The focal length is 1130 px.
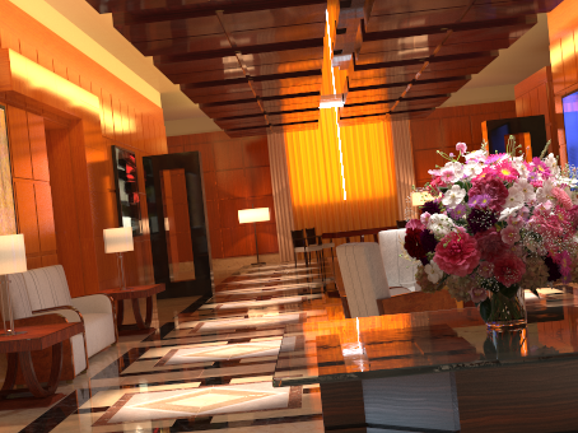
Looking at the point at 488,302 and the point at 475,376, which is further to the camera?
the point at 488,302

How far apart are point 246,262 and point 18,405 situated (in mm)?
22887

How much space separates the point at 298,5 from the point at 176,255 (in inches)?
532

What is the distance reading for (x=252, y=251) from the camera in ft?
102

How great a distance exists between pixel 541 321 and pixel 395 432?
0.73m

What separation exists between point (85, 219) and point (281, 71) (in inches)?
145

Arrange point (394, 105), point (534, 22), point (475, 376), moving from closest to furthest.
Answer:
1. point (475, 376)
2. point (534, 22)
3. point (394, 105)

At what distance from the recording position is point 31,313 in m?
9.69

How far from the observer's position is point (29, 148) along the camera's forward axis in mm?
12294

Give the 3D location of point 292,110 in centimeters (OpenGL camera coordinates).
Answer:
(6, 215, -2285)

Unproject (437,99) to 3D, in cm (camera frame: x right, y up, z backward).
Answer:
(303, 238, -2328)

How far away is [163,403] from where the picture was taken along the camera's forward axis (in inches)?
306

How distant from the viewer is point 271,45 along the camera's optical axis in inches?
559

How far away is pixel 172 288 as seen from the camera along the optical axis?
19450mm

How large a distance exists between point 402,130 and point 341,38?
1148cm

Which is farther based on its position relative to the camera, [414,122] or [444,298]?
[414,122]

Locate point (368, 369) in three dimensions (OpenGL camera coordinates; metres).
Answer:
(0.22, -0.43, -3.19)

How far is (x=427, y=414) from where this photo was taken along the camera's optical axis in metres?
3.53

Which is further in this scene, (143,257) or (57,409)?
(143,257)

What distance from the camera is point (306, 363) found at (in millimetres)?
3454

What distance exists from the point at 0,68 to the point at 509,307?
27.4ft

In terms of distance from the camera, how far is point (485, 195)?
3.69m

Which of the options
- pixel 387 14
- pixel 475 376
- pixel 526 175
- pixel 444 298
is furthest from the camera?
pixel 387 14
